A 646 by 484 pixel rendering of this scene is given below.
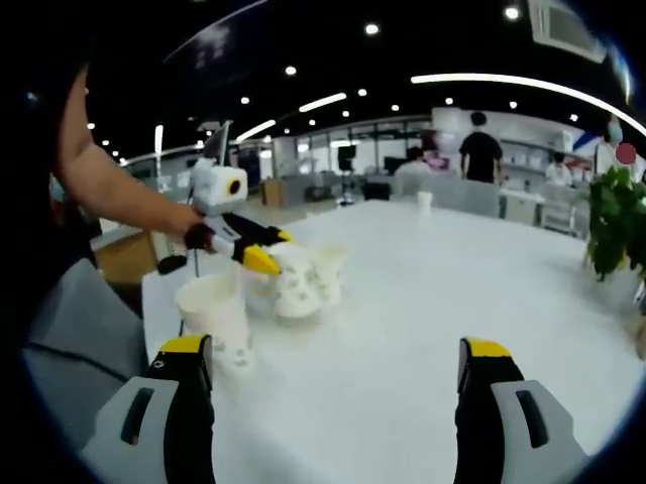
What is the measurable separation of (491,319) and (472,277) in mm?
134

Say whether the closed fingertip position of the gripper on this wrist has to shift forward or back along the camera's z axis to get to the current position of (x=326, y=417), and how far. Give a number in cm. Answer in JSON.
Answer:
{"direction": "forward", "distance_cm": 2.6}

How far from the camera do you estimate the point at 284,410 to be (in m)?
0.160

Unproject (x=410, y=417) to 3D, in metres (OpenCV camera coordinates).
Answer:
(0.072, 0.163, 0.143)

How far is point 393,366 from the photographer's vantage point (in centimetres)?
20.9

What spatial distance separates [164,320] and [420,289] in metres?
0.467

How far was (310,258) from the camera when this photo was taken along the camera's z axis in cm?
26.6

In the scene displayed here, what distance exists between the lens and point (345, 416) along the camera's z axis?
0.505 feet

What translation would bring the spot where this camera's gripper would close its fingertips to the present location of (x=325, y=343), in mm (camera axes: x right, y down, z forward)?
(-21, 70, 126)

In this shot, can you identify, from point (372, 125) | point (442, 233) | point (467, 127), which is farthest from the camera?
point (372, 125)

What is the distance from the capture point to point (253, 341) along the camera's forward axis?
256mm

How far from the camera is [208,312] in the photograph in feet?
0.515

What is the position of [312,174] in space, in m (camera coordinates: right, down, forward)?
(-0.545, -1.846, 5.384)

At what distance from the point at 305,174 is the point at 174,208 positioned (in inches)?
210.92

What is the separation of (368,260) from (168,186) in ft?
19.517

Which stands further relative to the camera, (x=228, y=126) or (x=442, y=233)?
(x=442, y=233)

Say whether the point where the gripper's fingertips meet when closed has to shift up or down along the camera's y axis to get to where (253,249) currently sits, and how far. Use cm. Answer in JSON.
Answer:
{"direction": "up", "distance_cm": 5.0}

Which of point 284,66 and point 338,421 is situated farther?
point 284,66

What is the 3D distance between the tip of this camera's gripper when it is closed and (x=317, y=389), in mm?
116

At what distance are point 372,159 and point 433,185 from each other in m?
4.661

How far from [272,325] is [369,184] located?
4.533 meters

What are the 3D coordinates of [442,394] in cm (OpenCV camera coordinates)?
(11.2, 15.4, 15.9)

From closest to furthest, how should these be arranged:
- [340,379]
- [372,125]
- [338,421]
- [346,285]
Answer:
[338,421]
[340,379]
[346,285]
[372,125]

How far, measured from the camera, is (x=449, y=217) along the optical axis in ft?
2.704

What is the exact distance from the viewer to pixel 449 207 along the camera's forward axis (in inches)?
38.33

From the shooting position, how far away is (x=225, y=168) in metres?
0.254

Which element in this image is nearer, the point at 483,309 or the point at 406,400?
the point at 406,400
